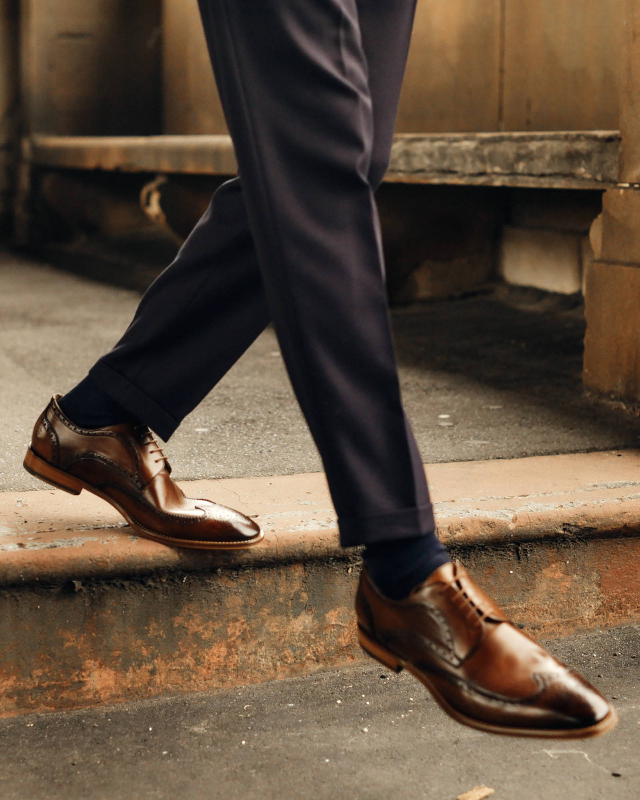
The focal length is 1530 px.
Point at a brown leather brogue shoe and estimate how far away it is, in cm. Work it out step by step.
Pixel: (478, 659)
Edges: (358, 592), (605, 731)
Span in pixels = √((605 - 358)² + (731 - 592)²) = 283 px
Actual span ≈ 29.4 cm
Depth = focal length × actual span / span in pixels = 1530 × 29.4 / 283 = 158.9 cm
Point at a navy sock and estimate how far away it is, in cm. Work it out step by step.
Pixel: (403, 563)
Edges: (369, 575), (445, 549)
Span in pixels = √((445 - 369)² + (575 - 549)²) = 80 px
Actual span ≈ 8.4 cm
Depth = focal length × actual span / span in pixels = 1530 × 8.4 / 80 = 160.7 cm
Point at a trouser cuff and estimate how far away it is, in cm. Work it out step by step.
Pixel: (386, 525)
Edges: (340, 533), (434, 519)
Span in pixels = √((434 - 340)² + (533 - 519)²) = 95 px
Actual span ≈ 9.8 cm
Depth = focal length × actual span / span in pixels = 1530 × 9.8 / 95 = 157.8 cm
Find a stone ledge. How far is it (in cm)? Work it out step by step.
Pixel: (407, 158)
Edges: (23, 150), (615, 158)
Span in pixels = √((615 - 23)² + (158 - 150)²) = 592 px
Actual span ≈ 120.6 cm
Depth = focal length × actual span / span in pixels = 1530 × 120.6 / 592 = 311.7 cm
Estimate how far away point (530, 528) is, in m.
2.000
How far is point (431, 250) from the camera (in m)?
4.066
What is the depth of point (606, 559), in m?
2.056
